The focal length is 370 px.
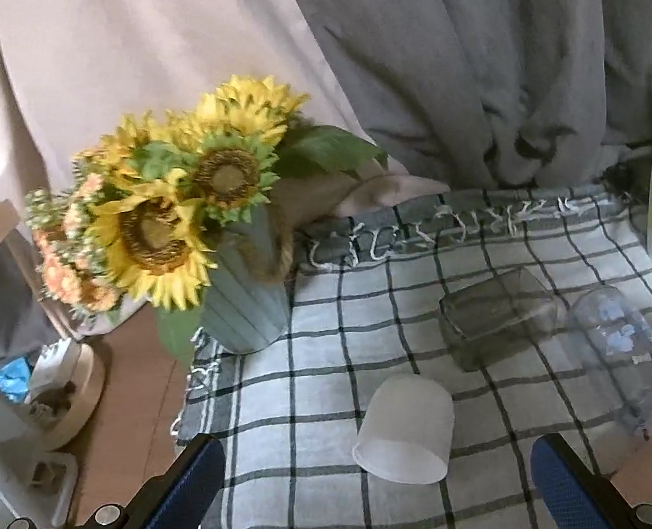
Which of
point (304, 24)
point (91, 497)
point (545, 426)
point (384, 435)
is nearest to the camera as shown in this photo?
point (384, 435)

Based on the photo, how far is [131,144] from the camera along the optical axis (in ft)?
0.930

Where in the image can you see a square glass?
(494, 316)

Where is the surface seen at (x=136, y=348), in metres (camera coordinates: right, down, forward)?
(-0.287, 0.111, 0.496)

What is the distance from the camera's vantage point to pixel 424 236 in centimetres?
46.2

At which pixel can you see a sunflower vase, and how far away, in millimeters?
(242,295), 353 millimeters

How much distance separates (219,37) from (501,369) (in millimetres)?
450

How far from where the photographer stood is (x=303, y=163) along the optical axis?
1.187ft

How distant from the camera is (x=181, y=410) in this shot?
0.367 meters

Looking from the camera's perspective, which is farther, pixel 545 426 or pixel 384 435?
pixel 545 426

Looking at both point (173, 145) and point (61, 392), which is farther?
point (61, 392)

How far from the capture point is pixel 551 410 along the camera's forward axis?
250 mm

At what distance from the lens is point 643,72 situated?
1.022 ft

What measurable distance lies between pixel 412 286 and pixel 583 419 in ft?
0.785

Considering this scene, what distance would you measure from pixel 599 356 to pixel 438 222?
275 millimetres

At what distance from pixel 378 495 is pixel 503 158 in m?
0.423

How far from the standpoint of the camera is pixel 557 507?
0.068 m

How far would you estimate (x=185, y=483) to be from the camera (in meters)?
0.077

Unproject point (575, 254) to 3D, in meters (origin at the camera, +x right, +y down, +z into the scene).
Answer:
(0.305, -0.024, 0.389)

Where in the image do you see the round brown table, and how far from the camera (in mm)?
(133,404), 404 mm

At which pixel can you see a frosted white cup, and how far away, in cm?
[406, 431], 21.6 cm
